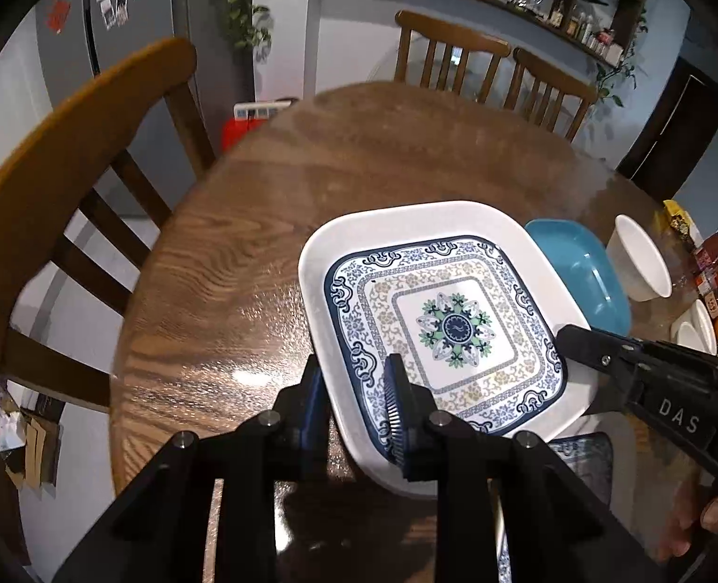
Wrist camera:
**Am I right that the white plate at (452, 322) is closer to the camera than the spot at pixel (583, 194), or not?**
yes

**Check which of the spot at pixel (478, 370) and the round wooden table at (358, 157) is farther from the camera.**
the round wooden table at (358, 157)

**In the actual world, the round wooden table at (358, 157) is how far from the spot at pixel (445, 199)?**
roughly 10.4 centimetres

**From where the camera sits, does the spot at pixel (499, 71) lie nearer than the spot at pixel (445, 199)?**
no

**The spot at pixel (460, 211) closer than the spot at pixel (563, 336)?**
no

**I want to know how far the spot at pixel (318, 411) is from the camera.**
roughly 8.5 centimetres

